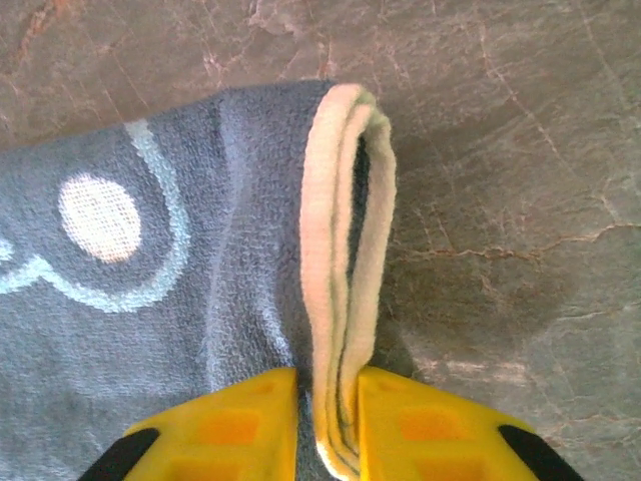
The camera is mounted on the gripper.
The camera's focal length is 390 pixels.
1. Which is farther from the spot the photo was taken from, the spot at 42,348 or the spot at 311,323? Tell me briefly.
The spot at 42,348 sits farther back.
2. does the camera sit more than 0.054 metres from the spot at 616,115
Answer yes or no.
yes
3. If I'm looking through this camera, how far away is the spot at 201,38? Tell me briefly.
It's 0.108 metres away.
4. Say how far the spot at 401,235 is from the spot at 331,236. Tell me briefly.
0.027 metres
5. In this image, is the spot at 404,407 over 0.13 metres away from the camera? Answer yes or no.
no
6. Range to the spot at 401,235? Tell me briefly.
0.106 metres or so.
